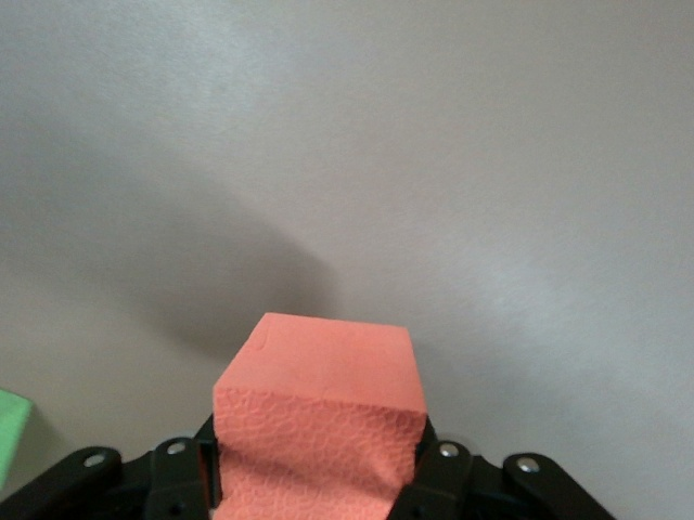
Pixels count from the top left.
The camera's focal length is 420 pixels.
Out of point <321, 254> and point <477, 465>, closest to the camera is point <477, 465>.
In camera coordinates, point <607, 139> has a depth of 225 mm.
Point <18, 101> is at a depth of 207 mm.
Point <198, 16> sits 204 mm from the camera.
